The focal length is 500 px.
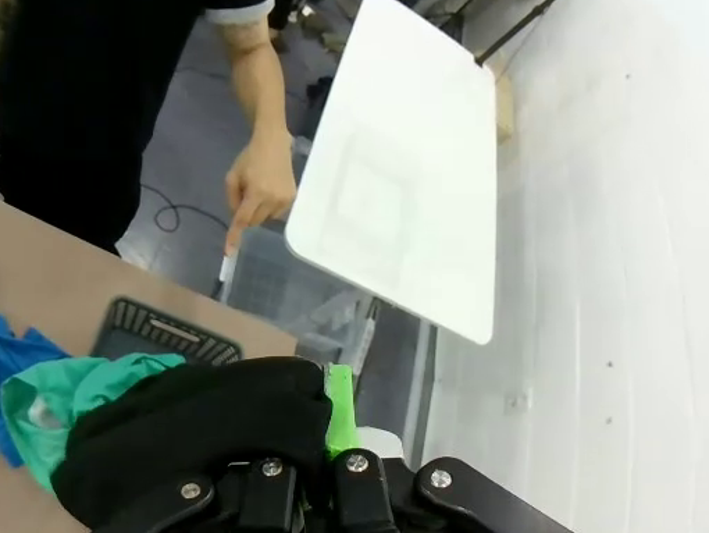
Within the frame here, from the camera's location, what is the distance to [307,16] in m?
2.807

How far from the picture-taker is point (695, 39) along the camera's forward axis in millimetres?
1466

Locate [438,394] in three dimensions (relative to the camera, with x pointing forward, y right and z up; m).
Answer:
(2.110, 0.365, -0.546)

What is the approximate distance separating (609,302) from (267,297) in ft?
4.040

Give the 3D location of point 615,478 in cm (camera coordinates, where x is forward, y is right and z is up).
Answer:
(118.9, 73.1, -57.2)

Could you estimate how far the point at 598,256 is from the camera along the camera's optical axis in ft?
5.348

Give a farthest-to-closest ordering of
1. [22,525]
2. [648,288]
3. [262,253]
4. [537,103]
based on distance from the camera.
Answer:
1. [537,103]
2. [262,253]
3. [648,288]
4. [22,525]

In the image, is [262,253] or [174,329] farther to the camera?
[262,253]

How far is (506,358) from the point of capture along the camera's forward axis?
1.837 metres

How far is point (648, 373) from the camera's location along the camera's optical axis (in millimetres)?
1250

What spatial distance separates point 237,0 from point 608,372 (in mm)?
1383

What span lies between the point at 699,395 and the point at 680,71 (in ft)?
3.921

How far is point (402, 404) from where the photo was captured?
6.997 ft

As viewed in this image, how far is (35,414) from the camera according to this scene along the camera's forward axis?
53.5cm

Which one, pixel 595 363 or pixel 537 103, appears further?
pixel 537 103

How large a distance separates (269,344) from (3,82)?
701 millimetres

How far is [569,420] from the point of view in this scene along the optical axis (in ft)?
4.712

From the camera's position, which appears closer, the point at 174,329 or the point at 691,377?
the point at 174,329

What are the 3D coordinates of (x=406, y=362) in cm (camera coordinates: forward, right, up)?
(222.8, 23.5, -42.6)

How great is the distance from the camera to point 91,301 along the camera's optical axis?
2.537ft

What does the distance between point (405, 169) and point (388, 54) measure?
0.446 meters

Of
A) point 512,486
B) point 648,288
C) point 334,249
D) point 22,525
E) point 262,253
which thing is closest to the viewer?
point 22,525

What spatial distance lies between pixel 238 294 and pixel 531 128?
5.237 ft
